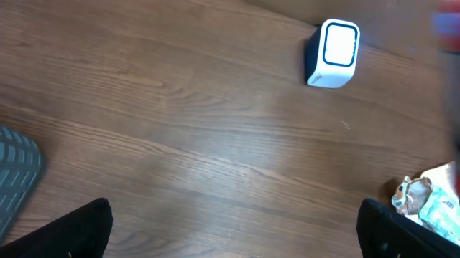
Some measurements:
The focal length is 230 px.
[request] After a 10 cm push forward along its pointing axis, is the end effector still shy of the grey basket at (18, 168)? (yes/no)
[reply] yes
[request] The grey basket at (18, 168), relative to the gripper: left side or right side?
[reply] left
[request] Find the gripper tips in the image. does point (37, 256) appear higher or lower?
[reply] lower
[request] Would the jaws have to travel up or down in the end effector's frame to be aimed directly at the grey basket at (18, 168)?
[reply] down
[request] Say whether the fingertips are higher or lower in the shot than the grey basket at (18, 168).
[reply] lower
